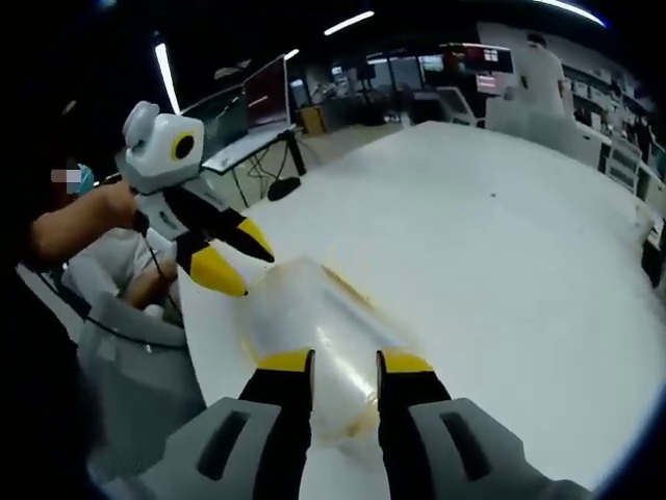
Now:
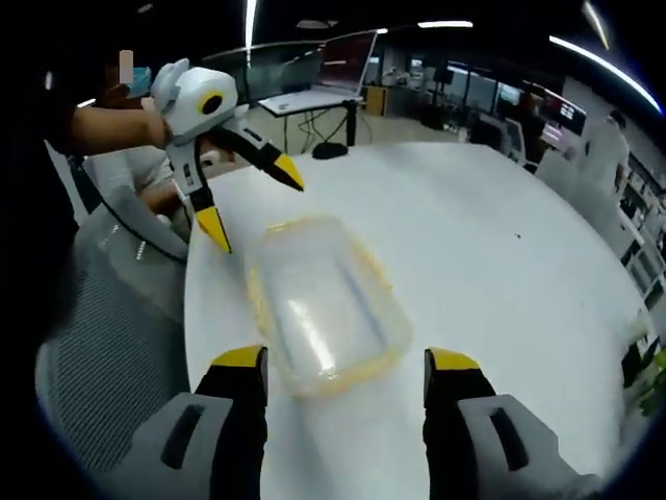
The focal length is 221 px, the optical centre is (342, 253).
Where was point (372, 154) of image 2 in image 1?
[325, 175]
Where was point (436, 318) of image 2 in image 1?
[446, 313]
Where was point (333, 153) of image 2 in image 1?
[288, 189]
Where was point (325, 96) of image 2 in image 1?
[260, 136]
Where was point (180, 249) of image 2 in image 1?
[178, 337]
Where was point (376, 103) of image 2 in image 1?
[314, 124]
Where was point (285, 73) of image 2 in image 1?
[220, 126]
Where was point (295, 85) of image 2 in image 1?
[233, 135]
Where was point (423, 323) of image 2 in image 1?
[434, 324]
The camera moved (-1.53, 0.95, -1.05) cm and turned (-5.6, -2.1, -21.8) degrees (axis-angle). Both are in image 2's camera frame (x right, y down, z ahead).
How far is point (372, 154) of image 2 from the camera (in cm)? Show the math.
Match in image 1: (325, 175)
Lens distortion: too large to triangulate
Depth: about 56.8 cm
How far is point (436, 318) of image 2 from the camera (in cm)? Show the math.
Match in image 1: (446, 313)
Lens distortion: too large to triangulate
Depth: about 23.4 cm
